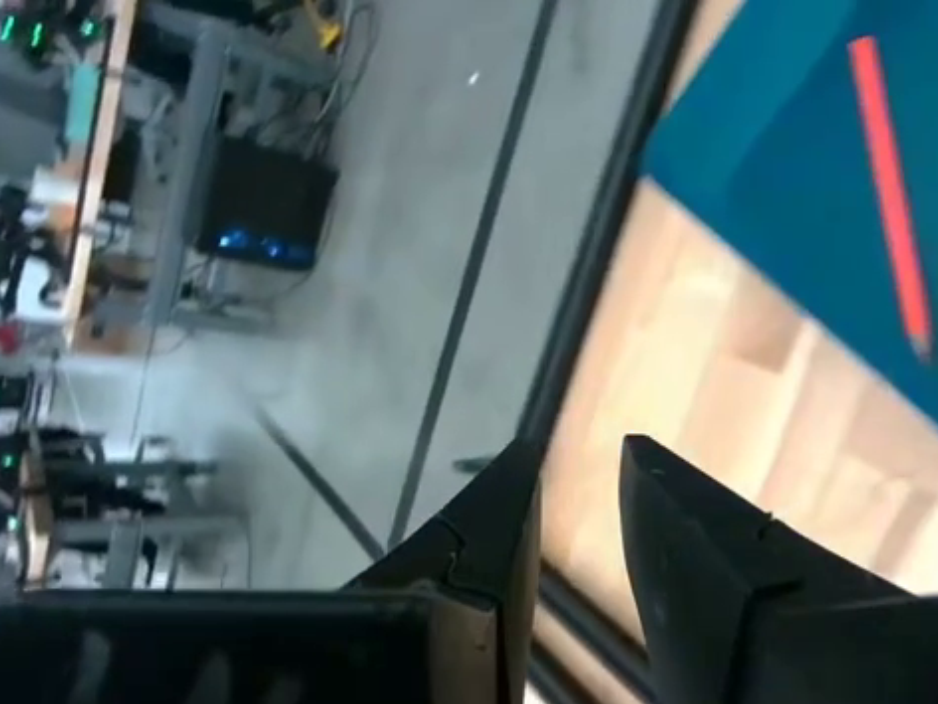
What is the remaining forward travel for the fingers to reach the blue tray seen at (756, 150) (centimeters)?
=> 30.9 centimeters
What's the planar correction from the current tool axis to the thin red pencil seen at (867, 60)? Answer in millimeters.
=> right 178 millimeters / up 91 millimeters
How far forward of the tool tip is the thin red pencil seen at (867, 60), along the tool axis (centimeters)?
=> 27.9 centimeters
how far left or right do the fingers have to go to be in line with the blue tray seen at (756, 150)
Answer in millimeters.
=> right 135 millimeters
